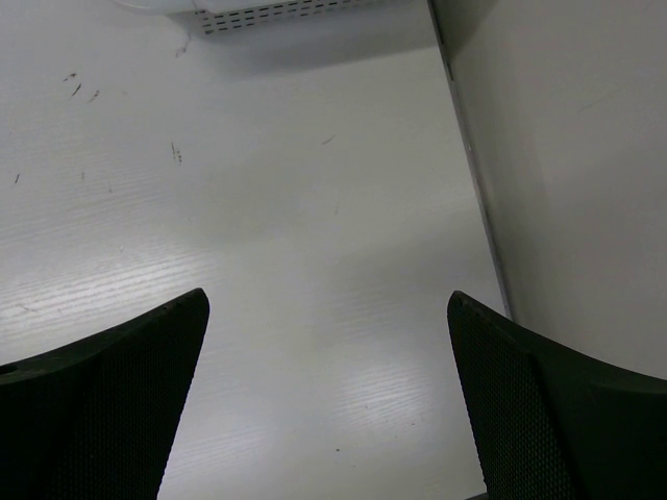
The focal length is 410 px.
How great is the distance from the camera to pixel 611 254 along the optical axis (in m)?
0.255

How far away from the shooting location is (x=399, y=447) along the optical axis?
33.3 centimetres

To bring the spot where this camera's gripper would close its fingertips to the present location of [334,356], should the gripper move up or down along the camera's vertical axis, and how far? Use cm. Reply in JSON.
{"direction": "down", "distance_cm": 6.9}

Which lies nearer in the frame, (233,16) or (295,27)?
(233,16)

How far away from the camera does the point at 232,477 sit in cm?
31.7

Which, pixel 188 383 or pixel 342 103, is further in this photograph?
pixel 342 103

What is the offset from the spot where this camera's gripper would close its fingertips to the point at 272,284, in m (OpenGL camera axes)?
(-0.050, -0.011, -0.175)

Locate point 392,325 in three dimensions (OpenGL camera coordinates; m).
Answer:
(0.040, -0.064, -0.335)

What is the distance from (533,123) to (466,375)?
0.768ft

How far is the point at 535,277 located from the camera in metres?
0.341

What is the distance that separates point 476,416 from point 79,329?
0.998ft

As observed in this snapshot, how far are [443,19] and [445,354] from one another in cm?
29.6

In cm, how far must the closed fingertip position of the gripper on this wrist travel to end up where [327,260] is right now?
18.1

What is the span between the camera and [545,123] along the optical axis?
28.0 centimetres

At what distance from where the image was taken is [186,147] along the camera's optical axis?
318 mm

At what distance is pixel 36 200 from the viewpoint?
0.305 metres

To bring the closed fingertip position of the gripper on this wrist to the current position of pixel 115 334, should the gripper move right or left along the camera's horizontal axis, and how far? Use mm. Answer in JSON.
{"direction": "left", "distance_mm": 50}

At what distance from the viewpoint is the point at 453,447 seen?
339 mm

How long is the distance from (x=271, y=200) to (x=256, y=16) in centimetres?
14.2

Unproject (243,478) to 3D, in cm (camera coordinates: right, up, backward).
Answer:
(-7.8, -18.2, -31.8)

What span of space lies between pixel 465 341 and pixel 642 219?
0.554 ft

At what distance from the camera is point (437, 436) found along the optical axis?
33.7 centimetres

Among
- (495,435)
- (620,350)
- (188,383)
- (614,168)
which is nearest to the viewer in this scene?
(495,435)

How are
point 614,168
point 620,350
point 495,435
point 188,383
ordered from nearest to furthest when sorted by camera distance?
point 495,435 < point 188,383 < point 614,168 < point 620,350

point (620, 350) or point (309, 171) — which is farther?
point (309, 171)

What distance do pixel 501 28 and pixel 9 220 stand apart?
0.392 meters

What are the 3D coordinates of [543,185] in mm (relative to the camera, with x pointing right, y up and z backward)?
(148, 45, -300)
